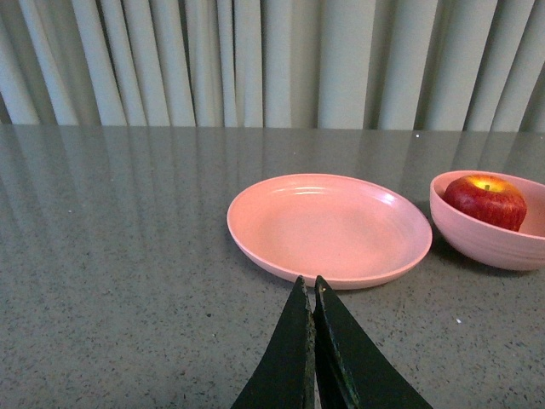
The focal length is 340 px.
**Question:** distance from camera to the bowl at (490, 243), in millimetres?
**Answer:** That's 273 millimetres.

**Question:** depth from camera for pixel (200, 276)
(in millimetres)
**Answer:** About 293 millimetres.

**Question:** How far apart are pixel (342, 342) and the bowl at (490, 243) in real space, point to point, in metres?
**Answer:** ~0.259 metres

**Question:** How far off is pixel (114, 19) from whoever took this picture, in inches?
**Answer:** About 23.6 inches.

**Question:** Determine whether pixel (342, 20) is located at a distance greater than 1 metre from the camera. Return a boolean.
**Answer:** False

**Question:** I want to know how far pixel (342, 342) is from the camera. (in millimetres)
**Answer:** 71 millimetres, roughly.

